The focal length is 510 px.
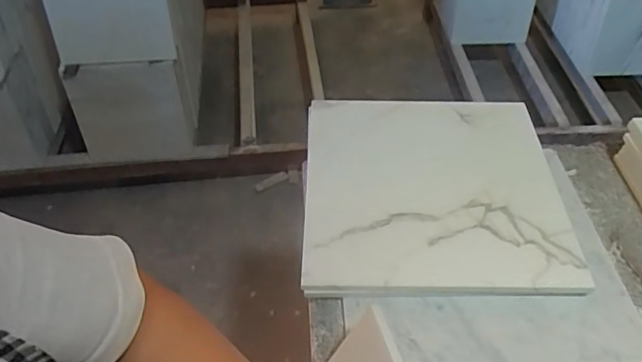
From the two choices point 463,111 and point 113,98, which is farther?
point 113,98

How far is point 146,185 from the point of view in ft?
5.305

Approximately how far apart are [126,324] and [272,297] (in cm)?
113.4

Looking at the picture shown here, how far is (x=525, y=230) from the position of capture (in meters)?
0.562

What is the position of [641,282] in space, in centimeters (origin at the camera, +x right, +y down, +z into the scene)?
(35.0, 11.0, 54.6)

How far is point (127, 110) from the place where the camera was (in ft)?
4.844

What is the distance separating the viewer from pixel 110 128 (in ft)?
4.850

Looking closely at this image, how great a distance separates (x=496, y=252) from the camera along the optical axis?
54.4cm

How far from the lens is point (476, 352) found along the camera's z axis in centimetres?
49.0

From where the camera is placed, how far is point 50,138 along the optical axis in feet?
5.322

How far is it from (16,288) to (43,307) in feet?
0.055

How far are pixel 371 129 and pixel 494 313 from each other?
301 mm

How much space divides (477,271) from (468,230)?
5.5 centimetres

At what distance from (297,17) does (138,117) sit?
935 millimetres

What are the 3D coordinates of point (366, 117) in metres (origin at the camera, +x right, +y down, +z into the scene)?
(0.064, -0.089, 0.712)

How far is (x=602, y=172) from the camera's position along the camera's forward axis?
659 mm

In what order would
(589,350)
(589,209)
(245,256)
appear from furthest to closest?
(245,256) → (589,209) → (589,350)

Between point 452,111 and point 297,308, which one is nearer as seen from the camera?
point 452,111

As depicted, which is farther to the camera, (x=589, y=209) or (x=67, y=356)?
(x=589, y=209)

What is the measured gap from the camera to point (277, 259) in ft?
5.048

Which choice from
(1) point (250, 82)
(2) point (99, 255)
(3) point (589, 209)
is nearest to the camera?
(2) point (99, 255)

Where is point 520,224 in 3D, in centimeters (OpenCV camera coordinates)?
(22.5, 4.9, 56.8)

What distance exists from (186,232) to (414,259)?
1.182 m
